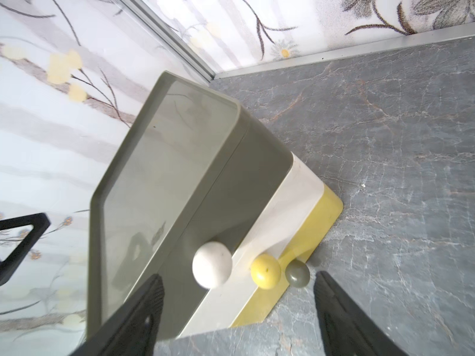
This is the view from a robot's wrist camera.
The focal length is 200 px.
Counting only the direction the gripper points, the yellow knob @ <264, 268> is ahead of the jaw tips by 6.3 centimeters.
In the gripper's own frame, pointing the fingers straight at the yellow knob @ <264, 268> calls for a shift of 2.6 centimeters to the right and 6.5 centimeters down.
